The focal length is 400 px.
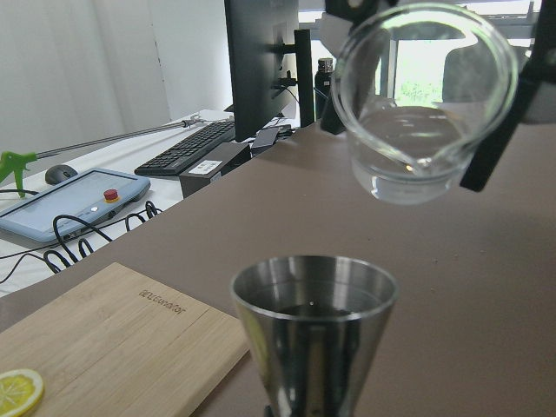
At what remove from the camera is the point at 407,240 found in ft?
1.86

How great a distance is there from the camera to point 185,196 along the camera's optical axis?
940mm

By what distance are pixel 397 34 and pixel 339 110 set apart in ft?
0.10

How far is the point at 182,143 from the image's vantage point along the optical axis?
1.26 m

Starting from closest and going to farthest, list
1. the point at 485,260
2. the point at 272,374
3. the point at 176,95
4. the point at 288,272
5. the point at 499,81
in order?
1. the point at 499,81
2. the point at 272,374
3. the point at 288,272
4. the point at 485,260
5. the point at 176,95

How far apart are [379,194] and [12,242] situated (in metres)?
0.90

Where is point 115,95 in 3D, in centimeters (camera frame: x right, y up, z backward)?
(-95.8, 68.2, -238.1)

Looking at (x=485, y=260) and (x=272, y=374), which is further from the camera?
(x=485, y=260)

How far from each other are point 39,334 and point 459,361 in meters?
0.43

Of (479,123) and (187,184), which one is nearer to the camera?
(479,123)

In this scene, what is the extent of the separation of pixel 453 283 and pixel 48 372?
1.456ft

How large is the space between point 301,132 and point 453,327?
0.69 m

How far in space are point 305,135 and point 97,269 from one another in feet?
2.00

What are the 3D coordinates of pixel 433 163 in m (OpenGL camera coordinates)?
(0.042, 0.013, -0.110)

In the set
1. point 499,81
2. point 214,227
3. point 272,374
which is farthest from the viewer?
point 214,227

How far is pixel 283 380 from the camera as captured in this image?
0.627ft

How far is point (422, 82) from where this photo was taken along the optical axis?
123 millimetres

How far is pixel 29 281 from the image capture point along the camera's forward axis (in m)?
0.69

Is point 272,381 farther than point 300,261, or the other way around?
point 300,261

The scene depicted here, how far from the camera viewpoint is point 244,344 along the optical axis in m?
0.40

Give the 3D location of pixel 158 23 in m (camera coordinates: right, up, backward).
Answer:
(-0.625, 0.974, -2.102)

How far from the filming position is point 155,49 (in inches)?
83.82

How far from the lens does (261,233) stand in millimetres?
609
